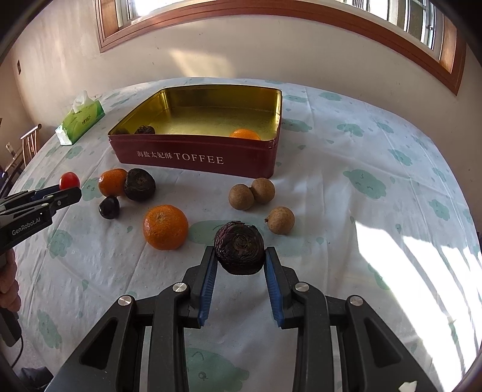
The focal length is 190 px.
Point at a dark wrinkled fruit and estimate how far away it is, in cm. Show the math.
Pixel: (239, 247)
Endpoints: (238, 221), (240, 275)
Apparent size = √((240 − 238)² + (275 − 221)²) = 54 px
True size ≈ 3.4 cm
Depth = focal length × true size ÷ apparent size = 190 × 3.4 ÷ 54 = 12.0 cm
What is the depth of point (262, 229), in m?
0.171
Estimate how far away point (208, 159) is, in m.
0.201
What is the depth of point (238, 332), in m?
0.117
